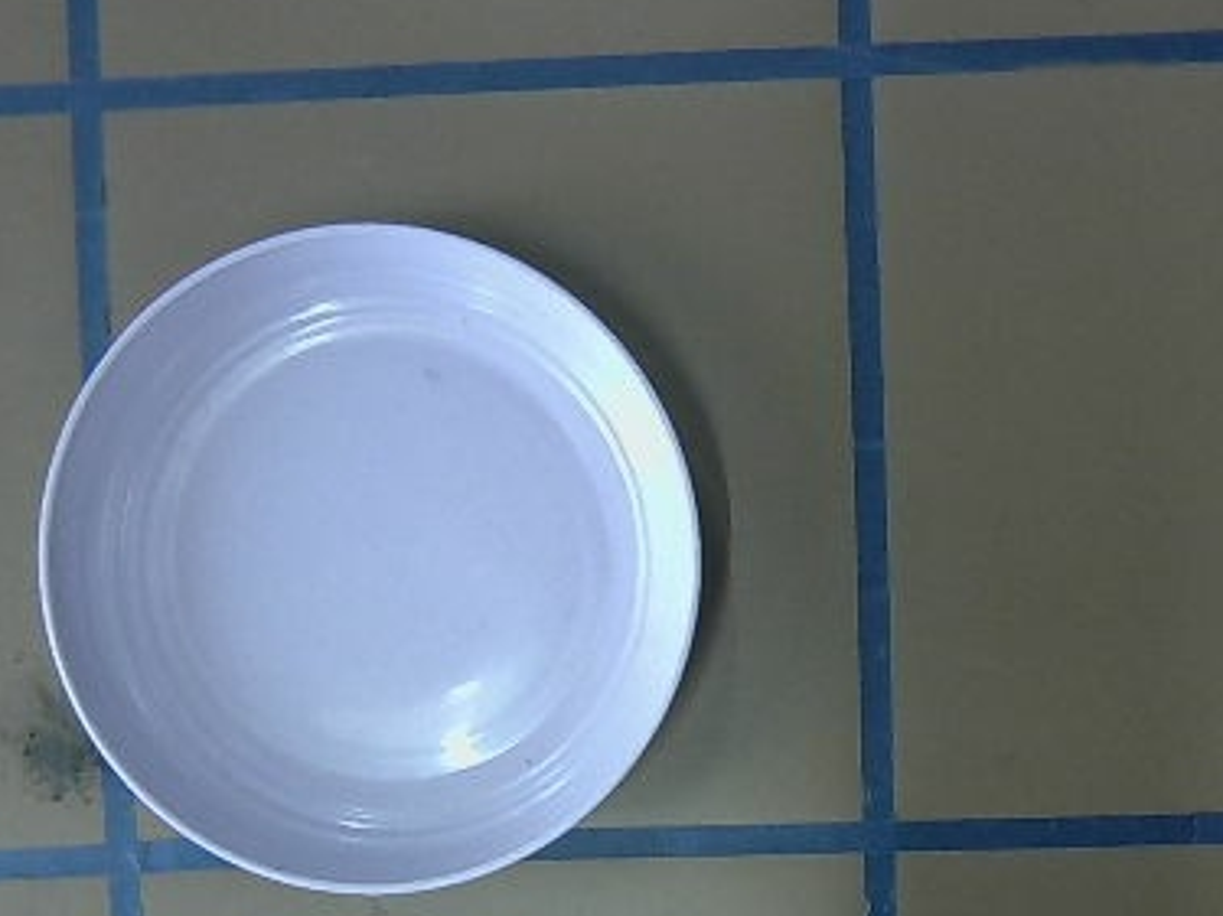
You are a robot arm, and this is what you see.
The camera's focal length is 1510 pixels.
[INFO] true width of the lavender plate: 201 millimeters
